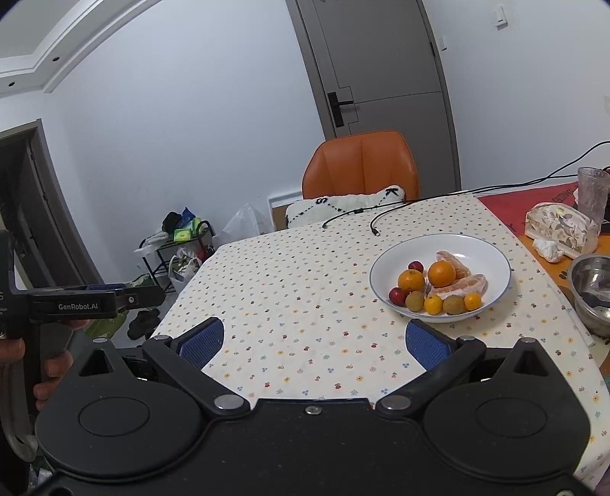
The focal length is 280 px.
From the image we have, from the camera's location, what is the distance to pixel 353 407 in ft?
0.184

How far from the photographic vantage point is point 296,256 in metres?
0.613

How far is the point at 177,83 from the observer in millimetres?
1617

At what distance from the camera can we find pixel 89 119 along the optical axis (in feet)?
5.587

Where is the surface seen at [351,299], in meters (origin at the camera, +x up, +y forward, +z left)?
(-0.073, 0.433, -0.058)

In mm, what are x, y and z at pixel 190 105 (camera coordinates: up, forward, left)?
(1042, 1699, 875)

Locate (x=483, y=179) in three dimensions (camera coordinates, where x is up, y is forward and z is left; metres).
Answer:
(0.427, 1.427, -1.000)

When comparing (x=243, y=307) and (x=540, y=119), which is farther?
(x=540, y=119)

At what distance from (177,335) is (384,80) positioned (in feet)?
5.931

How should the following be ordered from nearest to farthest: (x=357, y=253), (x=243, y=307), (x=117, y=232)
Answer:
(x=243, y=307)
(x=357, y=253)
(x=117, y=232)

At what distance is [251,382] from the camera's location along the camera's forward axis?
1.087 feet

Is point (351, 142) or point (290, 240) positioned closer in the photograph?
point (290, 240)

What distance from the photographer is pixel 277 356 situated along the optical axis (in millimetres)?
364

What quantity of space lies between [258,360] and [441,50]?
1.965 metres

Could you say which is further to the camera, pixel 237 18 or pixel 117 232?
pixel 117 232

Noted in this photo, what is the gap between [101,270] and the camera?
230.2cm

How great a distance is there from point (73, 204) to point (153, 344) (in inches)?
117.74

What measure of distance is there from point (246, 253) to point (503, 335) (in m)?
0.591

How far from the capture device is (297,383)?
31.4 cm

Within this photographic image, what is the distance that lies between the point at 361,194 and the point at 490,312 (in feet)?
2.845

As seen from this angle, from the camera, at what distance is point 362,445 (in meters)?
0.044

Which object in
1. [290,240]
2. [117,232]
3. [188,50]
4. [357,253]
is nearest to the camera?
[357,253]

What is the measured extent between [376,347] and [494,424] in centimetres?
30.5
